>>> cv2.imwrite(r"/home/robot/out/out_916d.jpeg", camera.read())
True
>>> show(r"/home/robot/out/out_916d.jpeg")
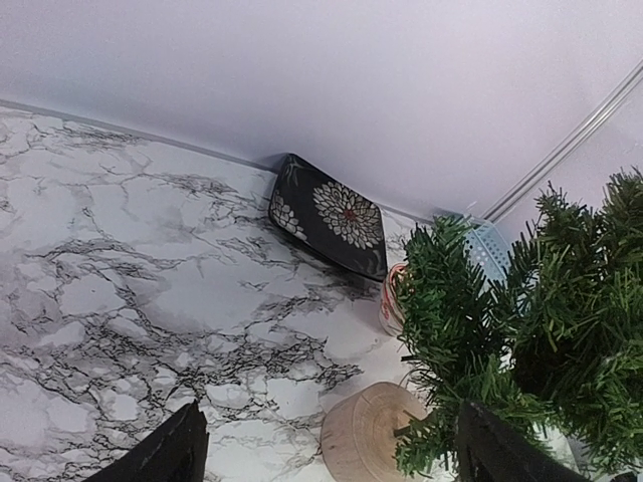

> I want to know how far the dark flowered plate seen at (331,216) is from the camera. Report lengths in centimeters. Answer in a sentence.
The distance between the lens and the dark flowered plate seen at (331,216) is 52.1 cm.
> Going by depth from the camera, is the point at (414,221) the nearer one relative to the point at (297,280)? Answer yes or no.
No.
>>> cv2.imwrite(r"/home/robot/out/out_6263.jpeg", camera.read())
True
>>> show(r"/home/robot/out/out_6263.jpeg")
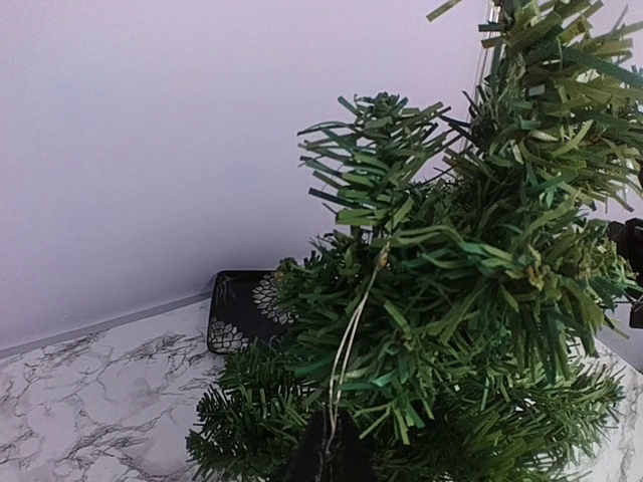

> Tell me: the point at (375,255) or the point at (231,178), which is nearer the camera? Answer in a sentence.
Between the point at (375,255) and the point at (231,178), the one closer to the camera is the point at (375,255).
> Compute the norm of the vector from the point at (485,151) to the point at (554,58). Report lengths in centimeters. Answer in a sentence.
The actual distance between the point at (485,151) and the point at (554,58) is close to 3.2 cm.
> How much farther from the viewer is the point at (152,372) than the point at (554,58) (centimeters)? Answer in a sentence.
Along the optical axis, the point at (152,372) is offset behind the point at (554,58) by 37.0 cm.
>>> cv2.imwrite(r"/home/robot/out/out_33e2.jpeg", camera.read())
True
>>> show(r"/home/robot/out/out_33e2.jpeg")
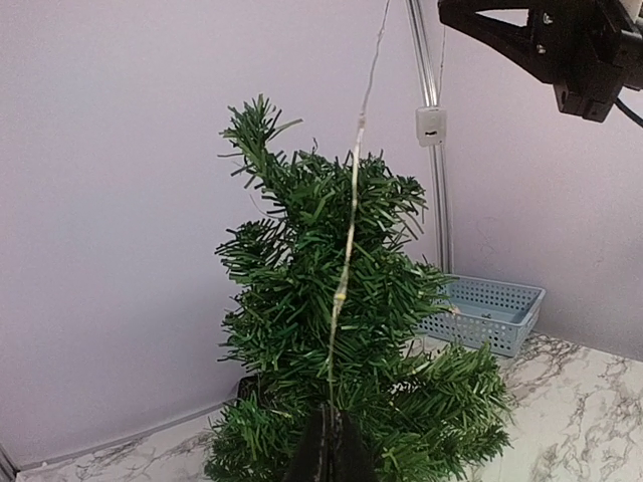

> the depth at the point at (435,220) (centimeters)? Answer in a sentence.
The distance between the lens and the point at (435,220) is 92.6 cm.
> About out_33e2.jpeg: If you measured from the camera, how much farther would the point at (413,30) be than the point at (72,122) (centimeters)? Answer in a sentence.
From the viewpoint, the point at (413,30) is farther than the point at (72,122) by approximately 36.8 cm.
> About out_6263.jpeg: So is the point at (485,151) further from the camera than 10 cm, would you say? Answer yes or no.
No.
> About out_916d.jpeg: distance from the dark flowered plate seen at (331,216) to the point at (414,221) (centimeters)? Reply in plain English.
Straight-line distance, the dark flowered plate seen at (331,216) to the point at (414,221): 28.4 cm.
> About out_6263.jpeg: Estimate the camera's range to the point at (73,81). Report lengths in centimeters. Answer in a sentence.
The distance from the camera to the point at (73,81) is 30.9 cm.
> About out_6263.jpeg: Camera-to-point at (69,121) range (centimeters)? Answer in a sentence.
The z-distance from the camera to the point at (69,121) is 33.0 cm.
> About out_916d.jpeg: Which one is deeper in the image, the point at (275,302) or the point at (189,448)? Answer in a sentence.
Of the point at (189,448) and the point at (275,302), the one farther from the camera is the point at (275,302).
